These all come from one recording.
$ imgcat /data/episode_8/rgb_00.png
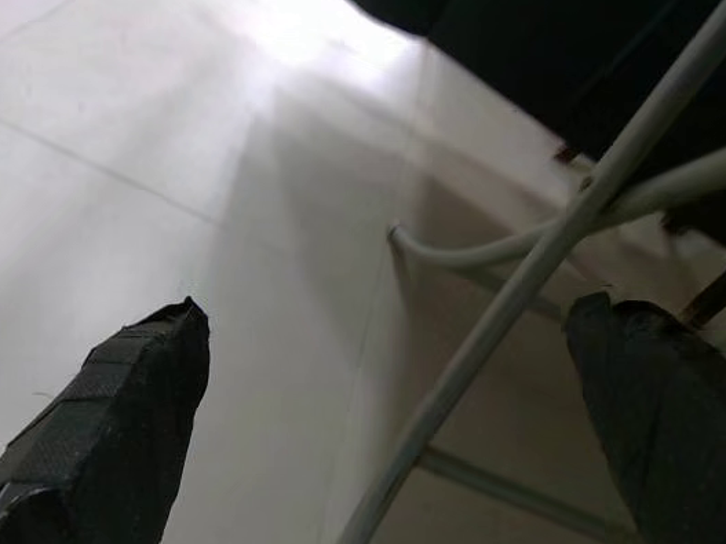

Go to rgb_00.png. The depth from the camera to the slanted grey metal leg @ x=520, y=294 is 0.376 m.
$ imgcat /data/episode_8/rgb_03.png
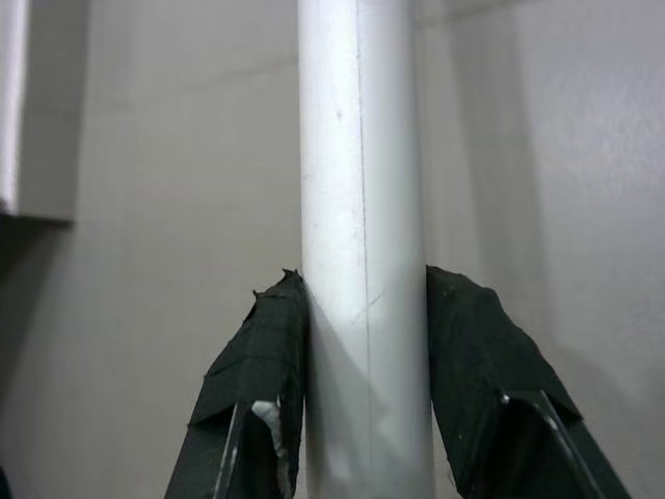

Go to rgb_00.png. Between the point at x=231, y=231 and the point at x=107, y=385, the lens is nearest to the point at x=107, y=385.
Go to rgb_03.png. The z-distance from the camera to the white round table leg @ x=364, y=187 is 0.087 m.
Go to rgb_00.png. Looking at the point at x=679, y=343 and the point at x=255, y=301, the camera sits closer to the point at x=679, y=343.
